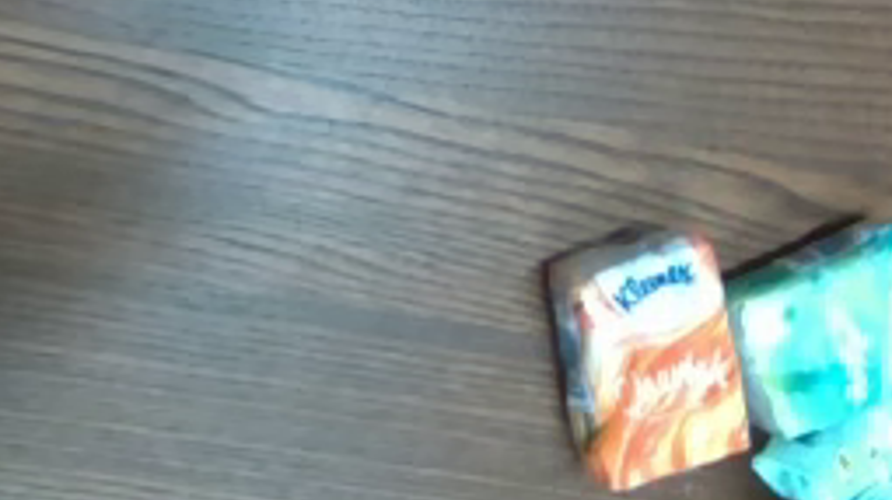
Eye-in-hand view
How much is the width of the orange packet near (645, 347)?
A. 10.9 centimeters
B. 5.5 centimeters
B. 5.5 centimeters
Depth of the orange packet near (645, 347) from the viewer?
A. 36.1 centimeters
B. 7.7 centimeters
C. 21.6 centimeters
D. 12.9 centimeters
A. 36.1 centimeters
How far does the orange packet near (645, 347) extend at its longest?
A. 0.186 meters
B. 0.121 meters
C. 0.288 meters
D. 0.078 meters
D. 0.078 meters
